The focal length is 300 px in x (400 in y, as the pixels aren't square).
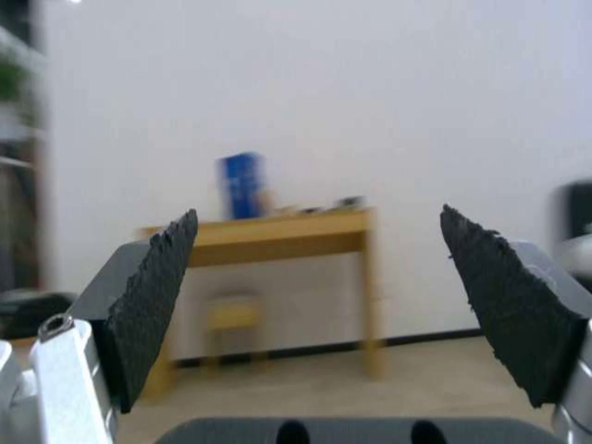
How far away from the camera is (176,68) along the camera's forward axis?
2.206m

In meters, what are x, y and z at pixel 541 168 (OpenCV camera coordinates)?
(1.849, -0.302, 2.252)

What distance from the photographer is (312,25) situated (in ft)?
7.322

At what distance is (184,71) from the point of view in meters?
2.205

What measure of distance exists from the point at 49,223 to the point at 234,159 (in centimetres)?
144.7

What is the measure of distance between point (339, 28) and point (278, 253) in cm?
134.5

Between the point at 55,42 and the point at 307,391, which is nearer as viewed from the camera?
the point at 307,391

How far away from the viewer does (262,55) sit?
2215 mm

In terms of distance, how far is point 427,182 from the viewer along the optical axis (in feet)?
7.307

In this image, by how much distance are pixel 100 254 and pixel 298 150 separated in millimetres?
1537

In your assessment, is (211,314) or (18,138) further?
(18,138)

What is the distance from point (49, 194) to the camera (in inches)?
84.83

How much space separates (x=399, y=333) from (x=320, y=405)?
2.872 ft

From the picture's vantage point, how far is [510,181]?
2.244m

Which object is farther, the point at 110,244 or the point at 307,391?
the point at 110,244

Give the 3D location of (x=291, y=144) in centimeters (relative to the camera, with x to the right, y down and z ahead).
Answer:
(-4.2, -42.4, 220.4)

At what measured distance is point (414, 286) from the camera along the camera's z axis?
7.174 ft

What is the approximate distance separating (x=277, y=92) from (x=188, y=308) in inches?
53.13

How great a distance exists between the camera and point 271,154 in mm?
2197

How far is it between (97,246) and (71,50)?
1.118 metres

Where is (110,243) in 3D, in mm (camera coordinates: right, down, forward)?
(-1341, 119, 2136)
